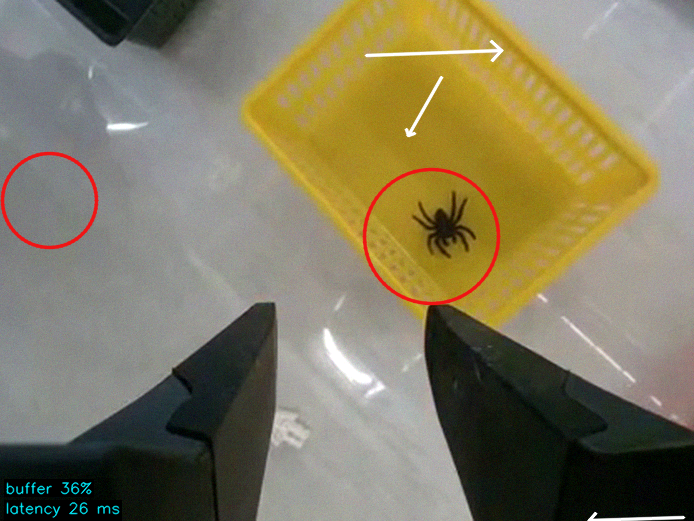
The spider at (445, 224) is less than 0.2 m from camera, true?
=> No
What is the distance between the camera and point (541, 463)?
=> 0.070 m
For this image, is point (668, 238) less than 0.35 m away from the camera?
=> Yes
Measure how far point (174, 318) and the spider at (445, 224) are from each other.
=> 0.164 m
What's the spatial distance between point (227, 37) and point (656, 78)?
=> 0.232 m
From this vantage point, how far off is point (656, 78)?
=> 0.277 m
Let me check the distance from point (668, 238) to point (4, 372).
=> 0.389 m
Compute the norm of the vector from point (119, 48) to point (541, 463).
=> 0.341 m
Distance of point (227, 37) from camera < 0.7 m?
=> Yes
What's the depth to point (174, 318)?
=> 0.315 m
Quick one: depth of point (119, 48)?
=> 0.324 m
